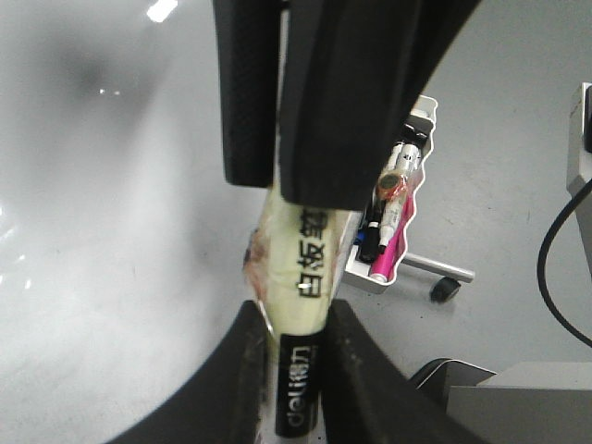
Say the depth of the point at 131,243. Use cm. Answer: around 15 cm
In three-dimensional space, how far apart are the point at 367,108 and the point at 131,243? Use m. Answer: around 0.10 m
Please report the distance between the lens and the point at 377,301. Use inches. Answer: around 42 in
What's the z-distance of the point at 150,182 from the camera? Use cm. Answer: around 16 cm
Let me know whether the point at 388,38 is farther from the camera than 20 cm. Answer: no
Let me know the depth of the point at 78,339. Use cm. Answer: around 14 cm
